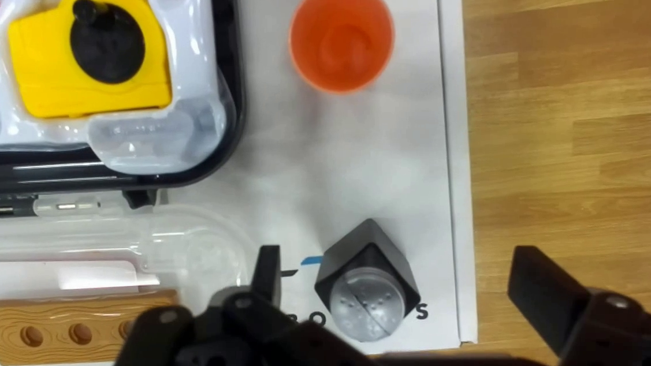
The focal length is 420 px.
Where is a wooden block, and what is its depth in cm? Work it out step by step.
Pixel: (60, 329)
Endpoints: (79, 297), (83, 362)
Apparent span = √((83 - 79)² + (362 - 297)²) = 65 px
Actual span ≈ 3.9 cm
Distance from the camera = focal length × actual span / apparent span = 420 × 3.9 / 65 = 25.2 cm
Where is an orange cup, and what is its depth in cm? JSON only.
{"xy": [342, 35], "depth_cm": 20.1}
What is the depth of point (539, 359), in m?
0.361
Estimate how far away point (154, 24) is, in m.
0.167
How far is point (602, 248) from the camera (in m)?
0.331
